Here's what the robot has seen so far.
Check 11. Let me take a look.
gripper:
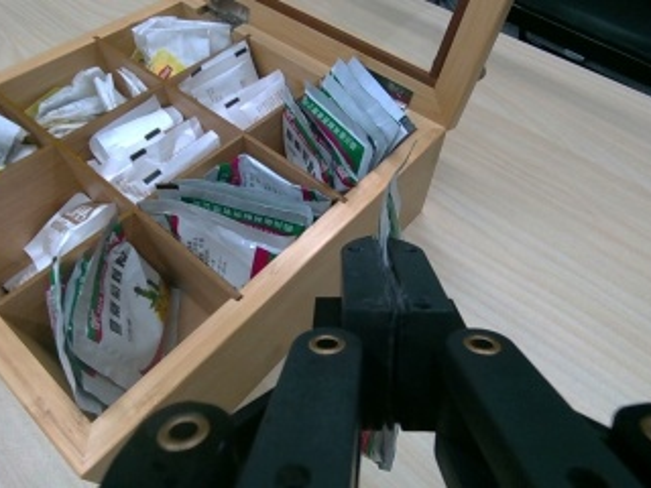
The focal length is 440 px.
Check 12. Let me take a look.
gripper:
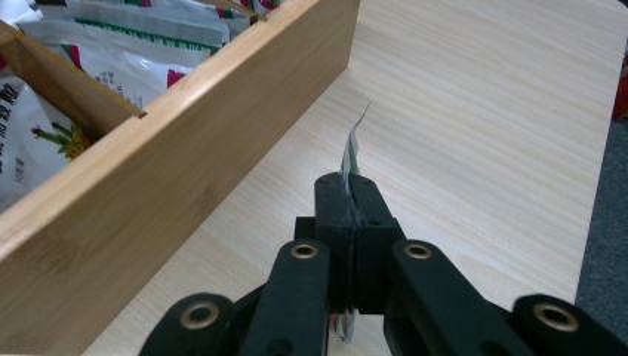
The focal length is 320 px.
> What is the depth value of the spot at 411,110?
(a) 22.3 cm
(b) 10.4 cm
(a)
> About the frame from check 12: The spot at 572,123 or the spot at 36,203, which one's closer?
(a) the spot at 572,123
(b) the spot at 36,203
(b)
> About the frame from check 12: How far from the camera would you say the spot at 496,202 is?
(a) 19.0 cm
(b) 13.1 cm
(a)
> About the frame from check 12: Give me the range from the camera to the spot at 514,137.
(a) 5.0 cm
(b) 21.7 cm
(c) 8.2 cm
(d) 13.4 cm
(b)
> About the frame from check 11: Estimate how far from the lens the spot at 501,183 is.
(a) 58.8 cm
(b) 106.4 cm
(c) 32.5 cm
(c)
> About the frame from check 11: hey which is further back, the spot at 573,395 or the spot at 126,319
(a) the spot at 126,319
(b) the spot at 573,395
(b)
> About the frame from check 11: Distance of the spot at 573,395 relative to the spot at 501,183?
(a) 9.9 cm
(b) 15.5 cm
(b)
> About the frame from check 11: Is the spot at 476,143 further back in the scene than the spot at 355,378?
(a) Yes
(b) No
(a)
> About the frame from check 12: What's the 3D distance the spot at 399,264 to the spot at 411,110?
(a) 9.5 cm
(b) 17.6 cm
(b)
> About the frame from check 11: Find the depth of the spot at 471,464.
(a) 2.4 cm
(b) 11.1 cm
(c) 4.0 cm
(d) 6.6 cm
(d)
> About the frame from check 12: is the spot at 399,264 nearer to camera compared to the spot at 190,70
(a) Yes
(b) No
(a)
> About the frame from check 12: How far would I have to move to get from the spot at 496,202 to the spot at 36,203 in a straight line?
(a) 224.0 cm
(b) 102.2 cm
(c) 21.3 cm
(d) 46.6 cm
(c)
